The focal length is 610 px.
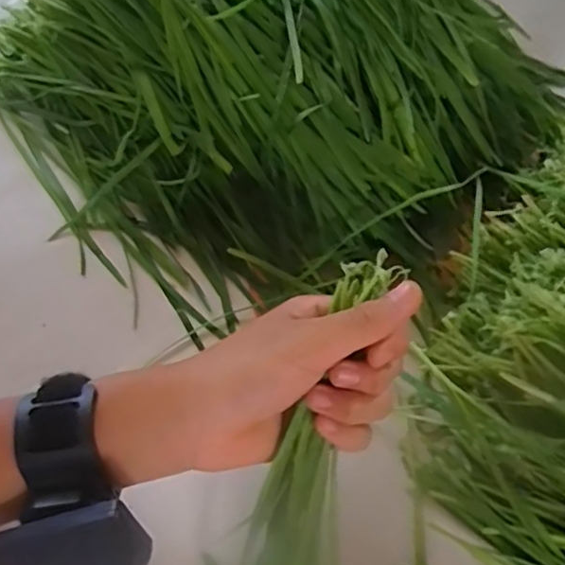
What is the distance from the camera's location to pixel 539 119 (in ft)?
1.539

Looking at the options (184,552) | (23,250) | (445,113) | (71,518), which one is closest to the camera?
(71,518)

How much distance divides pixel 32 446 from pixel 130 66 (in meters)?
0.252

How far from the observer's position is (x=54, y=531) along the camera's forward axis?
0.827ft

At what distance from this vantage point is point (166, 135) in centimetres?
39.6

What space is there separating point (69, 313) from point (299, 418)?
165 mm

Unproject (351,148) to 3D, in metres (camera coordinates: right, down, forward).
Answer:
(0.044, -0.087, 0.400)

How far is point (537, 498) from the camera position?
0.340 m

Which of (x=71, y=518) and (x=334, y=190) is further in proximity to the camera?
(x=334, y=190)

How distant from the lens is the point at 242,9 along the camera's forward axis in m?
0.395

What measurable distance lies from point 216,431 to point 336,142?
0.207 meters

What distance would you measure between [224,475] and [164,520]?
38mm

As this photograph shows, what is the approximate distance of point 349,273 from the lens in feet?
1.036

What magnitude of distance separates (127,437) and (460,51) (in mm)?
356

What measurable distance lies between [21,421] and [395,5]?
361 millimetres

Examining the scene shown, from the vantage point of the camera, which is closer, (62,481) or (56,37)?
(62,481)

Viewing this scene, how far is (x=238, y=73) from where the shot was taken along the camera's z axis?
0.385 meters

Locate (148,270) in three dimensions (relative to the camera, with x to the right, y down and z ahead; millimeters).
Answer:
(-88, -8, 394)

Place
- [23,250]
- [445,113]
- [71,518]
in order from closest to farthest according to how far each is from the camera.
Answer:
[71,518] → [23,250] → [445,113]

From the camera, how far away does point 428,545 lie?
33.4cm

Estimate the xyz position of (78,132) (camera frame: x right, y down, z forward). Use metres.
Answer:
(-0.145, -0.106, 0.419)

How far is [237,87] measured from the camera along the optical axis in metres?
0.386

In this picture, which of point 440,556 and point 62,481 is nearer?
point 62,481
